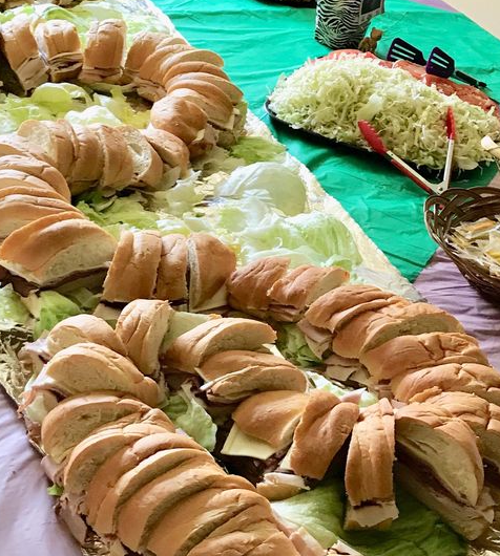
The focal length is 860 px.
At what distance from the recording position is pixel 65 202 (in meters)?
1.40

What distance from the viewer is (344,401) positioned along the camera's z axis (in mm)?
1111

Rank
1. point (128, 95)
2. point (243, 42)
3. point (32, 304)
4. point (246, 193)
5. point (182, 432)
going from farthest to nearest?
point (243, 42), point (128, 95), point (246, 193), point (32, 304), point (182, 432)

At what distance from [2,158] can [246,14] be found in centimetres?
133

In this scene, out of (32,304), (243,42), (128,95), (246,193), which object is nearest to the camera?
(32,304)

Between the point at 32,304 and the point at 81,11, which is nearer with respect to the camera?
the point at 32,304

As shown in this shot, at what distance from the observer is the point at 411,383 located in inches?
46.4

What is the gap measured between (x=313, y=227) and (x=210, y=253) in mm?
303

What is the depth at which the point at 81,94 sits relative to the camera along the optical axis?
1.93 meters

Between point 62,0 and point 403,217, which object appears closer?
point 403,217

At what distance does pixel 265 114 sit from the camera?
207 cm

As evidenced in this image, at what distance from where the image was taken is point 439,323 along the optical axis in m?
1.27

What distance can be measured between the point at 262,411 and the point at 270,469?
2.9 inches

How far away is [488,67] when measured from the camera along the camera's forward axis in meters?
2.48

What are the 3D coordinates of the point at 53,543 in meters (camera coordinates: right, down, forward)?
(-0.23, 0.31, 1.00)

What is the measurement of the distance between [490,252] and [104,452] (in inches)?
33.5

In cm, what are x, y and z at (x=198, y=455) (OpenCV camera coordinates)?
(-6, 20, 97)

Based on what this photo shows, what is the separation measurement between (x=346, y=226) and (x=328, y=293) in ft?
1.22

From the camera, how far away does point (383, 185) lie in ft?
6.14

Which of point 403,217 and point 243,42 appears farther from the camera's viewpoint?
point 243,42

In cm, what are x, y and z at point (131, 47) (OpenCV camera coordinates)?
(-28, -54, 202)

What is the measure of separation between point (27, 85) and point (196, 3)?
828 mm

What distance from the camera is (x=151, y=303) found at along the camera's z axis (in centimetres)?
120
